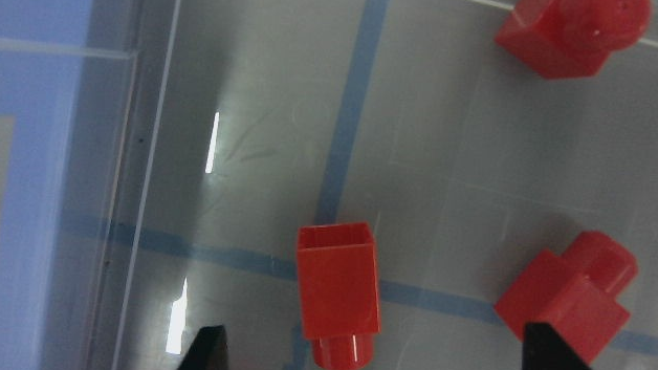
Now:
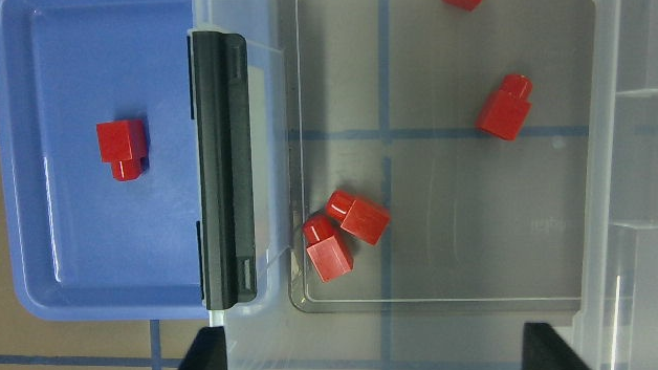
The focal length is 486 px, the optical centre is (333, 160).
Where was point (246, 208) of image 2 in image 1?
out of view
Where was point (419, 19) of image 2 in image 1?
[439, 66]
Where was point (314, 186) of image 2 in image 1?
[142, 346]
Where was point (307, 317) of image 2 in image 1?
out of view
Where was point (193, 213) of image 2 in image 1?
out of view
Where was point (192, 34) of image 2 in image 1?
out of view
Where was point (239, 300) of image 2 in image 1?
out of view
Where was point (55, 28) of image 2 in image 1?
out of view
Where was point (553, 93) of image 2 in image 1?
[651, 276]
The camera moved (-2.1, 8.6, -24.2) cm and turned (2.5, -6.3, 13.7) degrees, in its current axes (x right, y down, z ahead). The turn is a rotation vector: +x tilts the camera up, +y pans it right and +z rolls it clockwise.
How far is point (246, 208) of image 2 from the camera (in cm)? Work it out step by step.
Match in image 1: out of view, so can't triangulate
Estimated depth ≈ 31.0 cm
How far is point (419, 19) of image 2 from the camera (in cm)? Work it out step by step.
Match in image 1: (439, 66)
Lens distortion: small
Without the rotation = (439, 66) rotated by (-2.5, 6.3, -13.7) degrees = (471, 56)
Parallax in x = 471 − 419 = 52 px
Pixels from centre = 471 − 333 = 138 px
Depth = (focal length × move right − pixels from centre × move ahead) ÷ parallax = (486 × (-2.1) − 138 × (-24.2)) ÷ 52 = (-1020.6 − (-3339.6)) ÷ 52 = 2319 ÷ 52 = 44.6 cm
